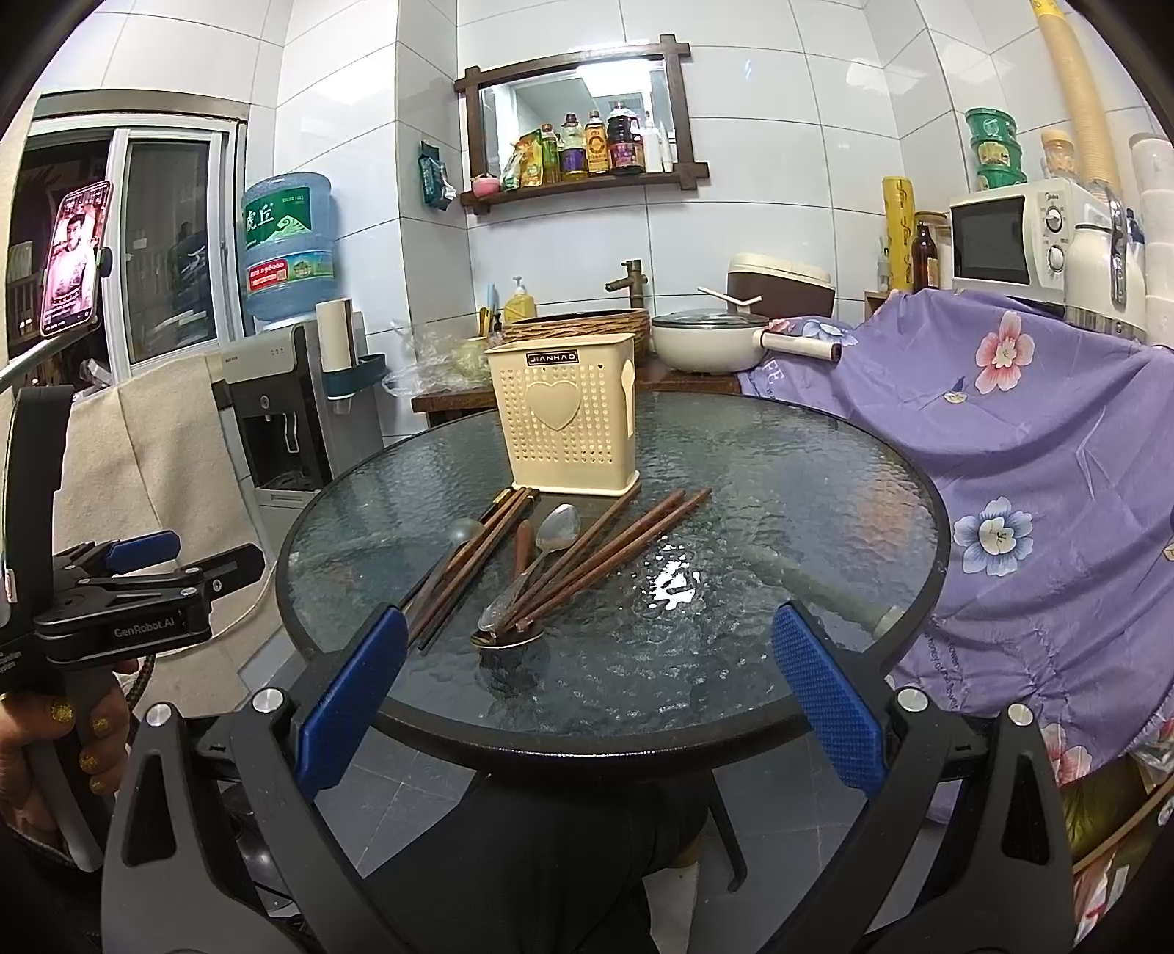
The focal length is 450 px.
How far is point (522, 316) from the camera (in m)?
1.330
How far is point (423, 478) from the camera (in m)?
0.563
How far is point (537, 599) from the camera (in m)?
0.302
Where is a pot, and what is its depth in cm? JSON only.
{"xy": [703, 339], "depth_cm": 91.1}
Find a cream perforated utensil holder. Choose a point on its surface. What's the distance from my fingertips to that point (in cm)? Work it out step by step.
Where the fingertips would meet: at (590, 598), depth: about 12.9 cm
Cream perforated utensil holder: at (564, 392), depth: about 42.8 cm
Forward = object depth - fingertip depth = 42.8 - 12.9 = 29.9 cm
Right of the fingertips: about -2.2 cm
Down from the fingertips: about -11.5 cm
Distance = sqrt(forward^2 + right^2 + down^2) = sqrt(29.9^2 + (-2.2)^2 + (-11.5)^2) = 32.1 cm
